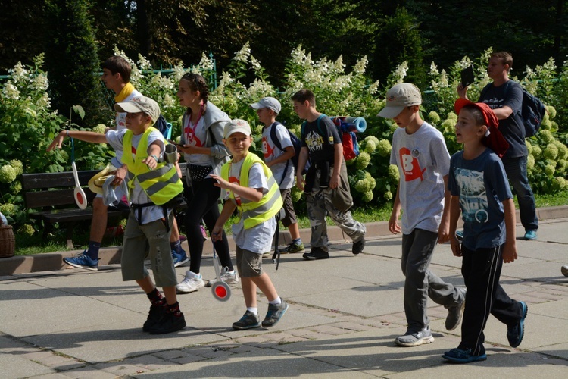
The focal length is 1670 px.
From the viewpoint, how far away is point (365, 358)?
10.8m

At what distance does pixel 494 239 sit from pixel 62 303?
519 cm

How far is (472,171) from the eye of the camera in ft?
34.0

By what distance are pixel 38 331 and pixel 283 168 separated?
657 cm

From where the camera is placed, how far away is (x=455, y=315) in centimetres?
1163

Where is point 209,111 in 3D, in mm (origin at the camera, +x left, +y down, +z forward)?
(680, -715, 15249)

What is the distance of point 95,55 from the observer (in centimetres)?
2487

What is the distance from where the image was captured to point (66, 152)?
69.0 ft

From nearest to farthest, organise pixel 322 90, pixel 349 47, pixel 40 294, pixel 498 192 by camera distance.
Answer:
pixel 498 192, pixel 40 294, pixel 322 90, pixel 349 47

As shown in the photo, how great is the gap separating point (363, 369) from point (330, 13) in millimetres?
62234

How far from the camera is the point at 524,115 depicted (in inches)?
739

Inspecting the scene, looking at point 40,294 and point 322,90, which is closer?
point 40,294

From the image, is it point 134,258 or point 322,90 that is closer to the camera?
point 134,258

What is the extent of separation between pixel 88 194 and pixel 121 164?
399 cm

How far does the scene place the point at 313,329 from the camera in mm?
12450

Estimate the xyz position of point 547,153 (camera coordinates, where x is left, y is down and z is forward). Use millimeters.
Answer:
(-4468, -611, 28385)

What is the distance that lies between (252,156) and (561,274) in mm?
5172

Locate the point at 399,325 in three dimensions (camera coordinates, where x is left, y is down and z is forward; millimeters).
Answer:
(-871, 1025, 12605)

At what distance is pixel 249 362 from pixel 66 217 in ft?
26.6

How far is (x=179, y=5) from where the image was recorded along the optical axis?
54951mm

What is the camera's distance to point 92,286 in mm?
15688

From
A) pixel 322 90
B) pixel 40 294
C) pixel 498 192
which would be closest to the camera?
pixel 498 192

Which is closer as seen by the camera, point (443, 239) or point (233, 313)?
point (443, 239)
